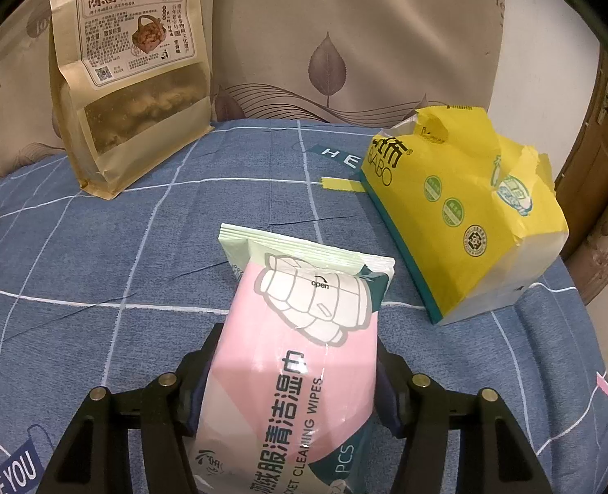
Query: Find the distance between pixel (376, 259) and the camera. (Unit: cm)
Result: 12.8 cm
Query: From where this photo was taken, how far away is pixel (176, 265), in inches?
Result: 5.5 in
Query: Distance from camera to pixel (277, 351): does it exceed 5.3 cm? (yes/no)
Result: yes
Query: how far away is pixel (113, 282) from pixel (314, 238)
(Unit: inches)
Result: 5.4 in
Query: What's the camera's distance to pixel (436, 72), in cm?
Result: 25.8 cm
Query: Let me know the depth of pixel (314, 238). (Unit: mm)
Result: 169 mm
